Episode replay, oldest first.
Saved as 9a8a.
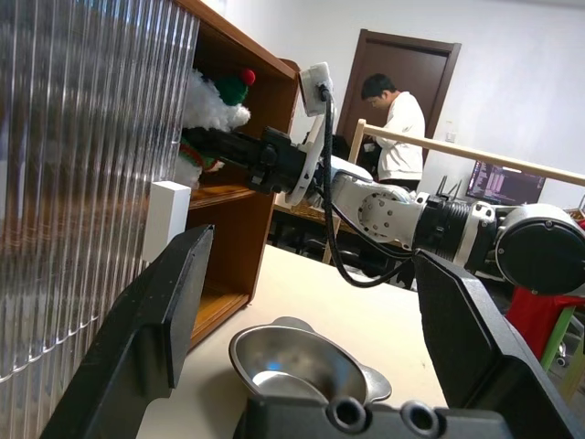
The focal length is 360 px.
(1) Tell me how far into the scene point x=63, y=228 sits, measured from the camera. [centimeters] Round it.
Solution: 20 centimetres
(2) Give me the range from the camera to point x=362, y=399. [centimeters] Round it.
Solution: 34 centimetres
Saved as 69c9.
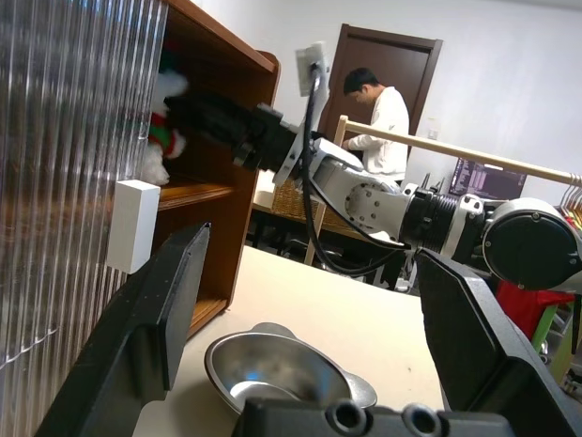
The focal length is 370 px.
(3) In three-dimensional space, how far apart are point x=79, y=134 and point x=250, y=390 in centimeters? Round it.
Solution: 29 centimetres
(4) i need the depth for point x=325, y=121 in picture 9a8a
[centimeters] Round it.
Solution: 31 centimetres
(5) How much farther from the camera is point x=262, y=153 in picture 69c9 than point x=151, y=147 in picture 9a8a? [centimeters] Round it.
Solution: 11 centimetres
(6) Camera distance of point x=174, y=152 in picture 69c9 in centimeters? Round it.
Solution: 38 centimetres
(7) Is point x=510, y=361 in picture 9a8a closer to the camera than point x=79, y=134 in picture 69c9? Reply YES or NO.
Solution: YES
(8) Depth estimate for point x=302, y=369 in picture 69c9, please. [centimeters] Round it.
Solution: 39 centimetres
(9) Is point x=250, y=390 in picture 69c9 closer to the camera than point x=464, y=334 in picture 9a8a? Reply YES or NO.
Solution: NO
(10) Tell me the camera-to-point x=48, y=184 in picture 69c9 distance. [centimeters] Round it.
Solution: 19 centimetres
